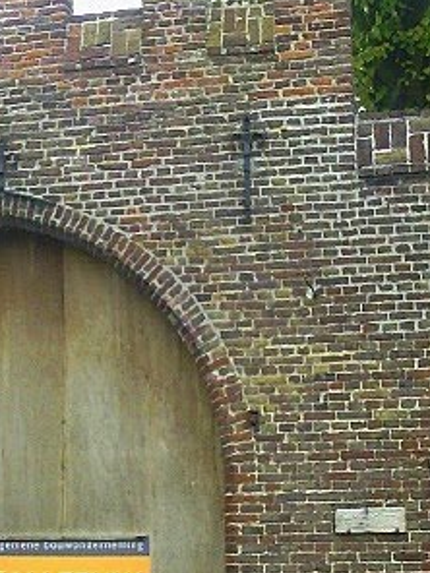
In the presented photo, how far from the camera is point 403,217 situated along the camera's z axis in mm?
10147

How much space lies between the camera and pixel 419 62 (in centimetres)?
1527

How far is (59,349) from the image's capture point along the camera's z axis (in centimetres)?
1094

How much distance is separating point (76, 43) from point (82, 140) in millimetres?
834

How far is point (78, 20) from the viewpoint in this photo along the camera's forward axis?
11229 millimetres

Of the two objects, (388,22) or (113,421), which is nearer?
(113,421)

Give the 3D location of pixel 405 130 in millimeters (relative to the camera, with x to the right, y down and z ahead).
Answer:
(1394, -1140, 10260)

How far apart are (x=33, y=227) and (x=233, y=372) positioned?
2.06 meters

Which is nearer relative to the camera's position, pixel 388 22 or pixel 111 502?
pixel 111 502

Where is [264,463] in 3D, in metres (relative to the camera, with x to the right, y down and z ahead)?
(0.36, 1.28, 10.01)

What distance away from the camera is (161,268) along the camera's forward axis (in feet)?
34.5

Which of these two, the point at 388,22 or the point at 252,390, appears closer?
the point at 252,390

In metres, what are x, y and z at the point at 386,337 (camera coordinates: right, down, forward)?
(1.23, 0.37, 10.01)

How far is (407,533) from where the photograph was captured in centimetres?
966

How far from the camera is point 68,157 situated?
10913 mm

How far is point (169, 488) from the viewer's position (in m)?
10.5

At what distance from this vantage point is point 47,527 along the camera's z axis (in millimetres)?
10700

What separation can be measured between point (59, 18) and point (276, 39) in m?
1.84

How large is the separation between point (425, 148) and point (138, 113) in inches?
88.4

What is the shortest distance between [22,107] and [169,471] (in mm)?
3142

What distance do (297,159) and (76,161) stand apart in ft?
5.81
